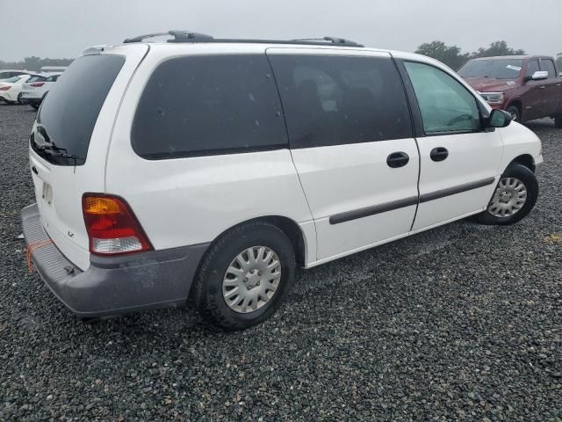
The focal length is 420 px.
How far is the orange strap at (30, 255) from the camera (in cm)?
261.1
